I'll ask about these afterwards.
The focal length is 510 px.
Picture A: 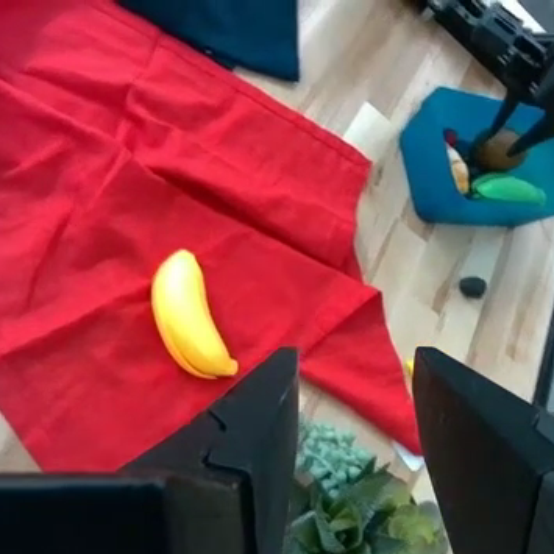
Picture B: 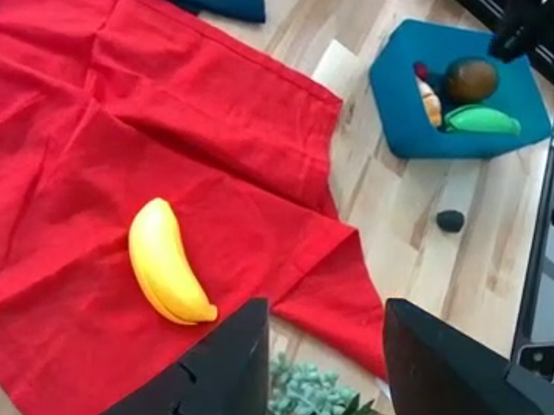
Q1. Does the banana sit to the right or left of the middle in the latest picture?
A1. Left.

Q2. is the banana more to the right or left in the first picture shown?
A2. Left.

